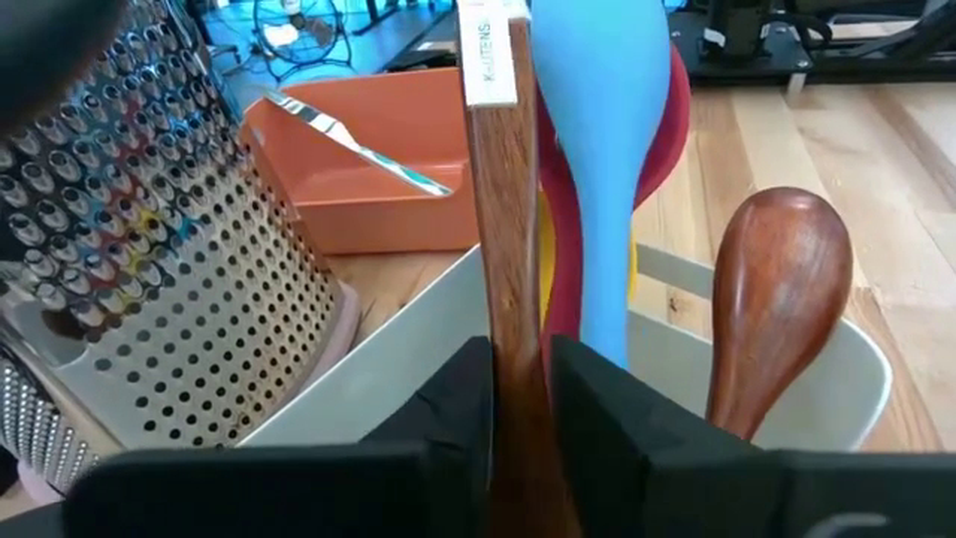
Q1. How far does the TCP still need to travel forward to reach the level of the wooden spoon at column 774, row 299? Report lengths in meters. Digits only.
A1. 0.034

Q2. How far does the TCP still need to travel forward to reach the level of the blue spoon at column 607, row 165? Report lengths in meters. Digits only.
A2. 0.030

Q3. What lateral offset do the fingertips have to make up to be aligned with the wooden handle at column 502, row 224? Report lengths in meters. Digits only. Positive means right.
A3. -0.006

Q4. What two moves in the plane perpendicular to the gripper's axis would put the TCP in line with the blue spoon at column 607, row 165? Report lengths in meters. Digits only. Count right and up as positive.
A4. (0.022, 0.039)

